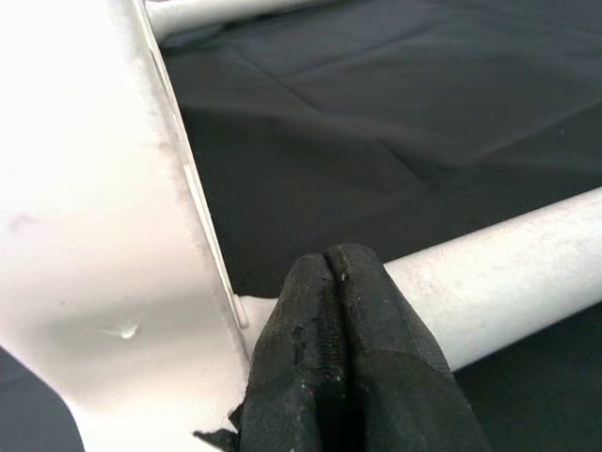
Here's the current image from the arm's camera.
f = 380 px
* **depth at pixel [266, 211] (mm):** 235
* **distance camera to pixel [264, 142] (mm):** 294
* **pixel [352, 299] depth (from camera) (mm):** 72
